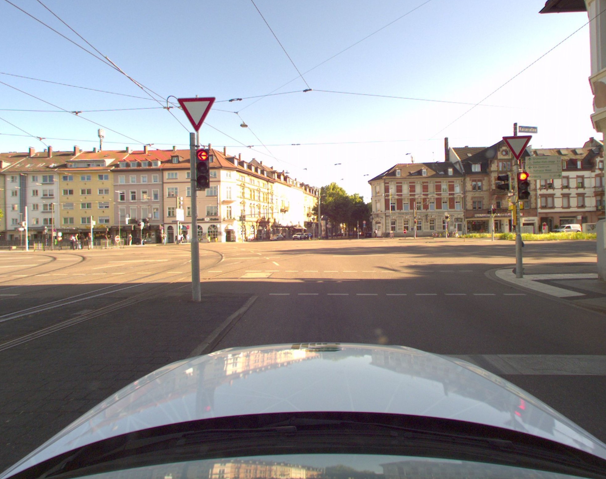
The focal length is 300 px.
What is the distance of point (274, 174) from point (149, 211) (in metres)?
31.5

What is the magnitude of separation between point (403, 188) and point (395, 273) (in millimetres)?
50586

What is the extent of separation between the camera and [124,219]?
59389 mm

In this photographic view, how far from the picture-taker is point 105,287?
331 inches

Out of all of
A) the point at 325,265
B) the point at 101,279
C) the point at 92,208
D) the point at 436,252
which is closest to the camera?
the point at 101,279

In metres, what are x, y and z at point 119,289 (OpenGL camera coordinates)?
(-4.73, -1.27, -7.97)

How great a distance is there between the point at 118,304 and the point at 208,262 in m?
8.23

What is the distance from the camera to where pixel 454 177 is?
5556 cm

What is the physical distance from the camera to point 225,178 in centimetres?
5862

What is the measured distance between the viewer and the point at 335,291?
733cm

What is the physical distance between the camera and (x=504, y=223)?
56248 mm

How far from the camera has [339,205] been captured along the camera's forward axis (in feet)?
225

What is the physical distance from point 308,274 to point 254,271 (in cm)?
202

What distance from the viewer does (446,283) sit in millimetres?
8153

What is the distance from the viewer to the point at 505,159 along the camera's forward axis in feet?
180

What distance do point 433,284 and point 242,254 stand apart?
13317 mm

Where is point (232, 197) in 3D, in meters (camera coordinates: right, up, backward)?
(-13.80, 8.29, -59.36)

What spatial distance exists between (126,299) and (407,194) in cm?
5611

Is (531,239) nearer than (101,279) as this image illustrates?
No

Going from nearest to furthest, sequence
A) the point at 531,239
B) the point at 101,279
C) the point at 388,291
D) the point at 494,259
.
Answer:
the point at 388,291, the point at 101,279, the point at 494,259, the point at 531,239

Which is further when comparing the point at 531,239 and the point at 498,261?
the point at 531,239

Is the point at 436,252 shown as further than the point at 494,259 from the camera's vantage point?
Yes

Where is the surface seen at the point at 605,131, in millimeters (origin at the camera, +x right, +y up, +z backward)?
(7561, 2671, -7168)
